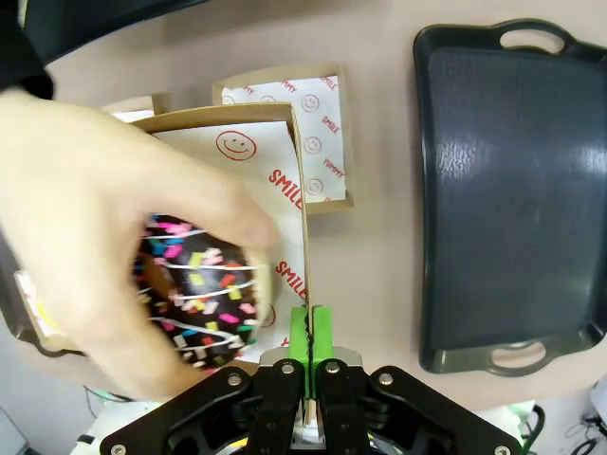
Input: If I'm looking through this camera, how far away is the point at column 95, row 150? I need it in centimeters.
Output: around 9.8 centimeters
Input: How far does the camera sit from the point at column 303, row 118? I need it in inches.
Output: around 13.3 inches
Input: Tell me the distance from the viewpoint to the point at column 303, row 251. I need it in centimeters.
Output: around 14.8 centimeters
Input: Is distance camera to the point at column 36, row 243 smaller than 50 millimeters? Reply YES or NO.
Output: NO
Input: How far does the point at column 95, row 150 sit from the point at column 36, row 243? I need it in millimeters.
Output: around 39 millimeters
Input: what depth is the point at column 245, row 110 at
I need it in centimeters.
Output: around 13.1 centimeters
